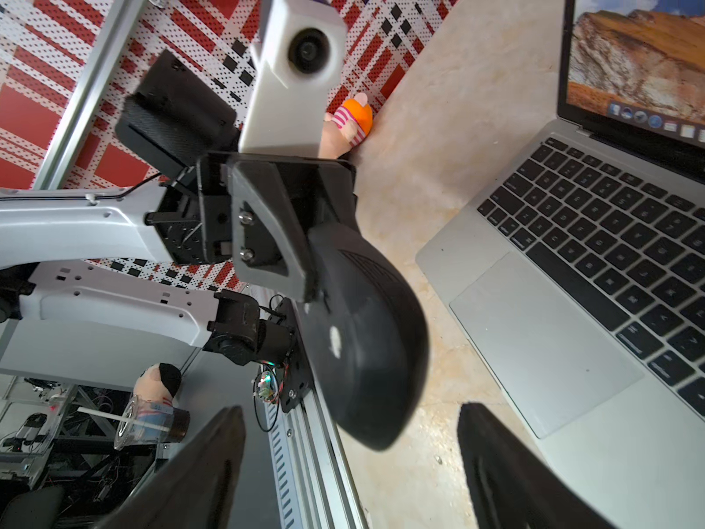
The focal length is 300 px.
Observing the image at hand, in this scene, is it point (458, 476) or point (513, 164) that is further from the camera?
point (513, 164)

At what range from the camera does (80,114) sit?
1.562 ft

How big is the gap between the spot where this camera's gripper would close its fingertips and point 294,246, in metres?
0.071

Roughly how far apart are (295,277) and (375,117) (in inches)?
22.79

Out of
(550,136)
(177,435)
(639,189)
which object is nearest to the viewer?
(639,189)

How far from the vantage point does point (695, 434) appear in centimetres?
18.1

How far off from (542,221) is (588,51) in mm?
140

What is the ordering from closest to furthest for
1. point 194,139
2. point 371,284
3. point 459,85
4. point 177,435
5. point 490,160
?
point 371,284 < point 194,139 < point 490,160 < point 459,85 < point 177,435

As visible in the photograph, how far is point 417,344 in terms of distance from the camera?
3.62 inches

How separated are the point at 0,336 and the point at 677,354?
121.9 cm

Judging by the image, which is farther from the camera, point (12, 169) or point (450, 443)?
point (12, 169)

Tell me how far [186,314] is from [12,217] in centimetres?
18.5

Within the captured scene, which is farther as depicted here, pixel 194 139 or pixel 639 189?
pixel 639 189

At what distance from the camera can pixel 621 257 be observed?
0.781ft

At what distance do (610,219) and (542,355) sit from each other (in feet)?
0.400

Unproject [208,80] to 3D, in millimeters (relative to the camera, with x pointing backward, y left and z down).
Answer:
(-537, 266, -318)

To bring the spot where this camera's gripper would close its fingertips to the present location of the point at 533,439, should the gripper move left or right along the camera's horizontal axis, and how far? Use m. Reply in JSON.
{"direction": "right", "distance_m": 0.142}

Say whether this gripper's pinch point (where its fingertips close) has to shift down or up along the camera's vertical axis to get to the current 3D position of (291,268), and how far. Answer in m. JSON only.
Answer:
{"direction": "up", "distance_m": 0.048}

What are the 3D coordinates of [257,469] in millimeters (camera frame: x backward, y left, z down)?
(-453, 145, 293)

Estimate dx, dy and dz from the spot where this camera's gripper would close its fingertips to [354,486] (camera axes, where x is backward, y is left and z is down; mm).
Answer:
(-242, -3, 185)

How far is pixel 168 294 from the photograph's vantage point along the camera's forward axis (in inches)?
15.33

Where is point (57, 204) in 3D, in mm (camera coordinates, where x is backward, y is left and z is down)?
(-261, 268, -51)

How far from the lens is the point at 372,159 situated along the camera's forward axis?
0.567 m

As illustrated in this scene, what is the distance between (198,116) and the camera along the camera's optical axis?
8.12 inches

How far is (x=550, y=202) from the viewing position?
11.60 inches

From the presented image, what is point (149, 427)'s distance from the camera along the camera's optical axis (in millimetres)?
640

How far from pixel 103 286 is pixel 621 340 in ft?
1.682
